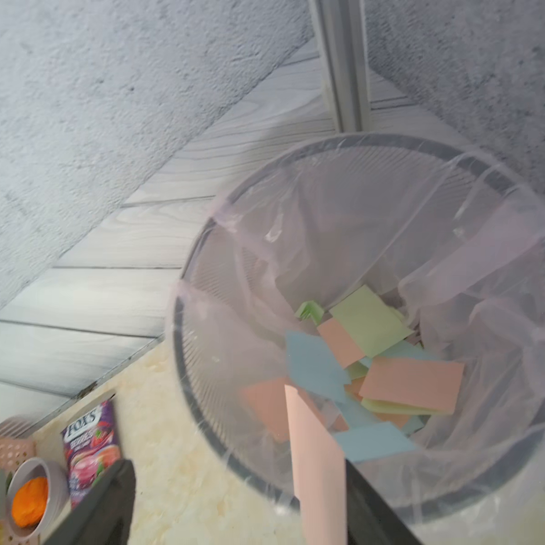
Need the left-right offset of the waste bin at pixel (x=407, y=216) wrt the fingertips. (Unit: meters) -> The left/right displacement of the waste bin at pixel (x=407, y=216) relative to the tool tip is 0.137 meters to the right.
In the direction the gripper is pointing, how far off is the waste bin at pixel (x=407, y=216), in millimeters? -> The axial distance from the jaws to the waste bin at pixel (x=407, y=216) is 174 millimeters.
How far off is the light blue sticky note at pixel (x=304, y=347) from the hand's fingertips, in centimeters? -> The gap from the gripper tips to the light blue sticky note at pixel (x=304, y=347) is around 24.1 centimeters.
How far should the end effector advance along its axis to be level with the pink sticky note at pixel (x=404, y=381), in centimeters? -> Along the tool axis, the pink sticky note at pixel (x=404, y=381) sits beyond the tool tip by 15.2 centimeters.
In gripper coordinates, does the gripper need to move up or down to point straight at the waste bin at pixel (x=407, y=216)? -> To aim directly at the waste bin at pixel (x=407, y=216), the end effector must shift, in its own frame, up.
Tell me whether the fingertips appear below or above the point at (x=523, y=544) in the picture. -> In the picture, the fingertips are above the point at (x=523, y=544).
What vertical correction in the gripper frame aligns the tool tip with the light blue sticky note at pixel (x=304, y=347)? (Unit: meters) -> The TCP, moving up or down in the gripper frame to center on the light blue sticky note at pixel (x=304, y=347), needs to go 0.111 meters down.
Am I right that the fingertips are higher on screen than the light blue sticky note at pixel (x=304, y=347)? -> No.
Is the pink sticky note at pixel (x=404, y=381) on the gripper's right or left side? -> Relative to the end effector, the pink sticky note at pixel (x=404, y=381) falls on the right.
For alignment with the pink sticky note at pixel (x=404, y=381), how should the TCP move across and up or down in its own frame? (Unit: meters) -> To center the pink sticky note at pixel (x=404, y=381) on the tool axis, the gripper moves 0.158 meters to the right and 0.110 meters down.
